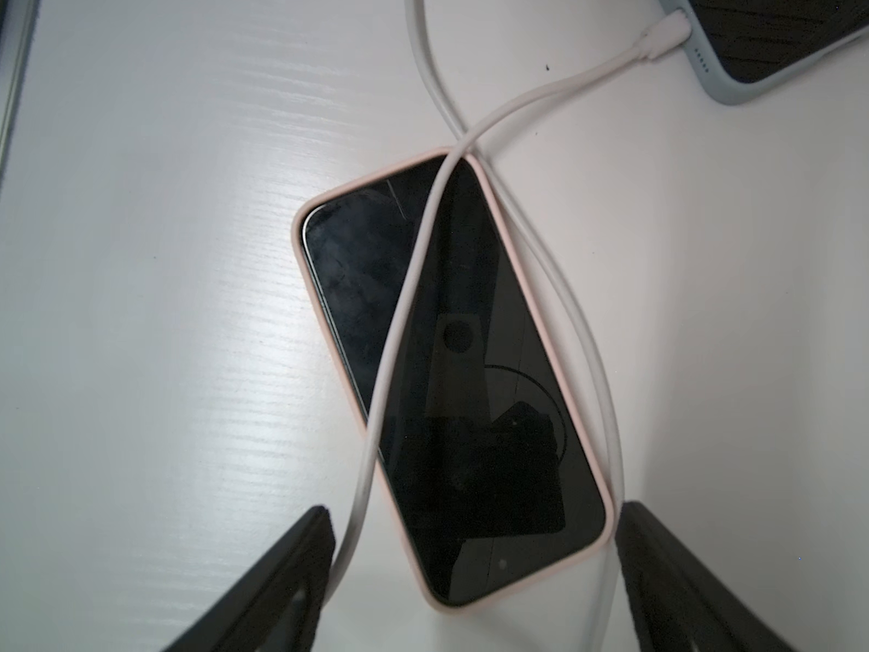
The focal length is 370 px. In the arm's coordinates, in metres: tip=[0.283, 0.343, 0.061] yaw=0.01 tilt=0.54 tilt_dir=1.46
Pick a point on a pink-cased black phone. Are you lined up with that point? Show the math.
Pink-cased black phone: pixel (481, 393)
Going straight down, the gripper lands at: (473, 470)
Error right in the image ≈ 0.003 m
Error up in the image ≈ 0.027 m
Image right, in the arm's axes = (cos(yaw), sin(yaw)) = (cos(0.01), sin(0.01)) = (1.000, 0.010)
Image up, in the arm's axes = (-sin(yaw), cos(yaw)) = (-0.010, 1.000)
Move = error right × image right + error up × image up = 0.003 × (1.000, 0.010) + 0.027 × (-0.010, 1.000) = (0.003, 0.027) m
Goal = tip + move = (0.283, 0.343) + (0.003, 0.027) = (0.286, 0.370) m
Length of the move = √(0.003² + 0.027²) = 0.027 m
Lined up (within 0.02 m)? 0.027 ≥ 0.02, so no
